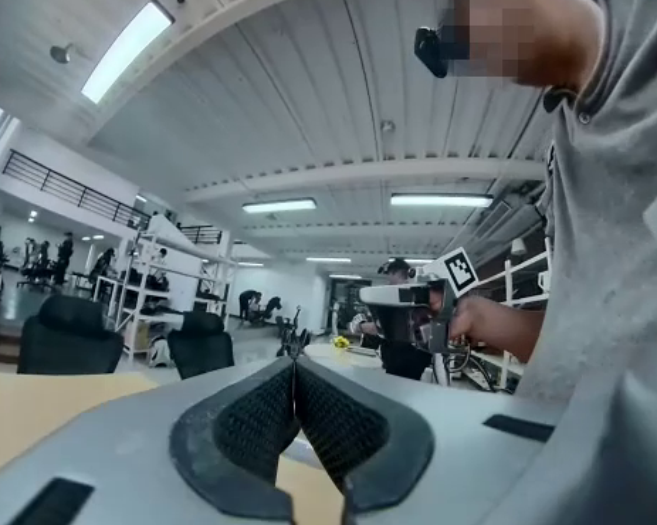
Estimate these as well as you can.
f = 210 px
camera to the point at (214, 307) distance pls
About 3.89 m from the camera.
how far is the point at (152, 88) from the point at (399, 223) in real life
It comes to 4.18 m.
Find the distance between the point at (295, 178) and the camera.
Close to 2.65 m.
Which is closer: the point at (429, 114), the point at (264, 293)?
The point at (429, 114) is nearer the lens.
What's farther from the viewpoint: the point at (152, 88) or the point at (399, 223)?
Looks like the point at (399, 223).
